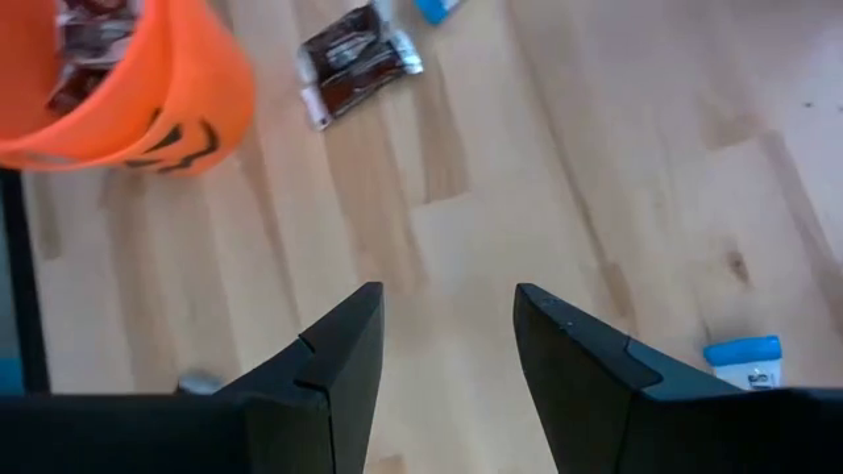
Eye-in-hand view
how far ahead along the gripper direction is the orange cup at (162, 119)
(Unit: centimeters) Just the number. 12.4
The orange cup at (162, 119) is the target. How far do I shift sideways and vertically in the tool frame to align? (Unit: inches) 5.5 left and 1.4 up
